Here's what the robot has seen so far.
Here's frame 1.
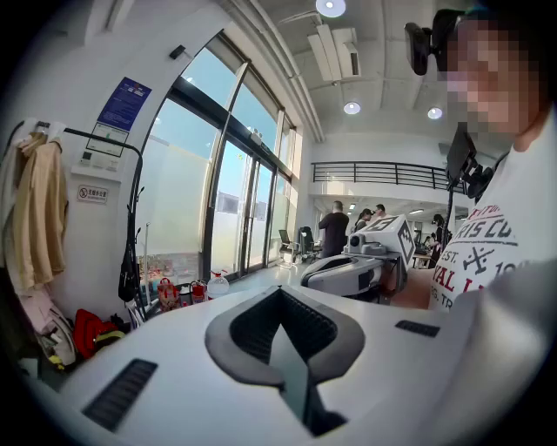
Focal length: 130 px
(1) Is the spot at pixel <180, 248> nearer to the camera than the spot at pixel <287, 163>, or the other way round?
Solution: the spot at pixel <180, 248>
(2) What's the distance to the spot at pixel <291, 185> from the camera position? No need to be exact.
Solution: 3.9m
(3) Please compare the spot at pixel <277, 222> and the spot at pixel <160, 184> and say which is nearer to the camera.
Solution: the spot at pixel <160, 184>
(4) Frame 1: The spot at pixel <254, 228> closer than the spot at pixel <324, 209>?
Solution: yes
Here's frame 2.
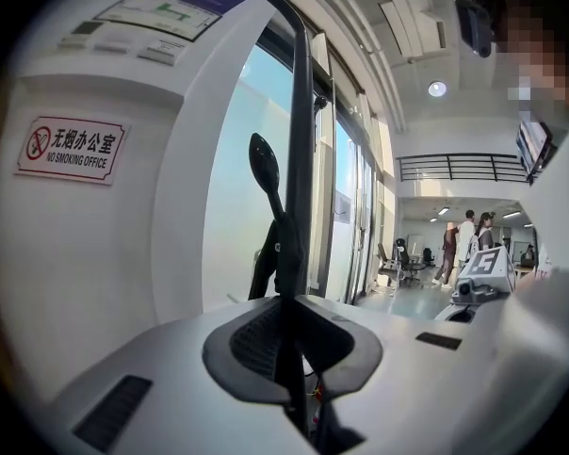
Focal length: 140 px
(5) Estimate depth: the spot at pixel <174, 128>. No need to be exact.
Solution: 0.2m
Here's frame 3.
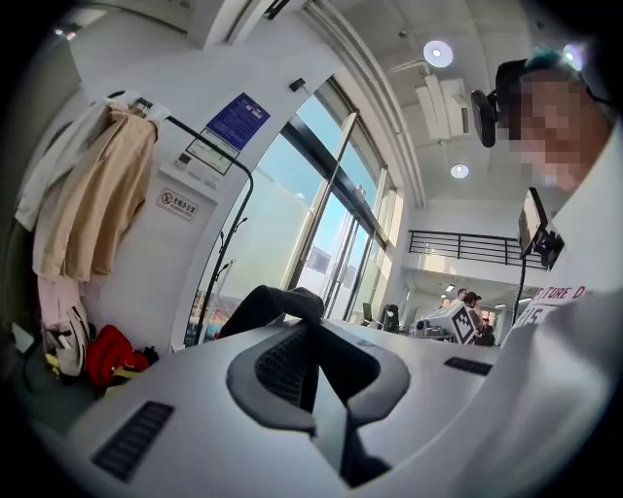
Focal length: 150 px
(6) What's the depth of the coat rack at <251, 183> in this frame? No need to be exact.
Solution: 0.8m
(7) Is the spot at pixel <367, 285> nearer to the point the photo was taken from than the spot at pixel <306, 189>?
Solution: no
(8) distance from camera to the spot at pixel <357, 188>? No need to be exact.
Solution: 2.3m
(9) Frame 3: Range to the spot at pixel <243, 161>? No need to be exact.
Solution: 0.9m
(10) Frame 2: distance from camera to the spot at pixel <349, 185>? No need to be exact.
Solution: 1.5m
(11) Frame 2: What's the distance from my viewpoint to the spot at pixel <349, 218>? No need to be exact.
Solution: 1.6m
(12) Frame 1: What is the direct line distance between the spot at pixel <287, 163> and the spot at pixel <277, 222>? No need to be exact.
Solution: 1.8m
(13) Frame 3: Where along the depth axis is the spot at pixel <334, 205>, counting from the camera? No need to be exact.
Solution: 2.2m
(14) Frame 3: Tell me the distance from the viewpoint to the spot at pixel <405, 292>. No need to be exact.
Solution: 4.7m
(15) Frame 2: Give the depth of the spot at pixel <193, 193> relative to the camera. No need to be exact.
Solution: 0.2m
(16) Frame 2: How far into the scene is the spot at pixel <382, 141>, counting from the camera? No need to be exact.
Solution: 2.8m
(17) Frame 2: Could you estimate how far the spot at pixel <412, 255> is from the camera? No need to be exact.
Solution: 3.7m
